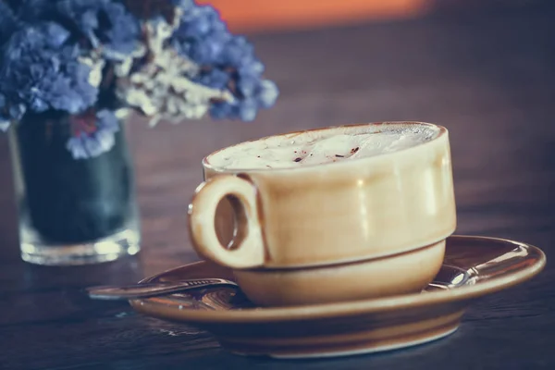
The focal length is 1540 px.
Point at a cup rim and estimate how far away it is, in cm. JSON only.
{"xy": [327, 164], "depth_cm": 56.1}
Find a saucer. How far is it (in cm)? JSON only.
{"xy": [348, 317], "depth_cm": 53.8}
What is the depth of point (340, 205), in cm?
56.3
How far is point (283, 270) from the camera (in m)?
0.572
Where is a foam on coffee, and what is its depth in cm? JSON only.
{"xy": [323, 146], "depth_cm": 62.5}
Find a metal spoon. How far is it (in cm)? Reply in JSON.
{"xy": [154, 288], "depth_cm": 59.6}
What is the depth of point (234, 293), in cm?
63.3
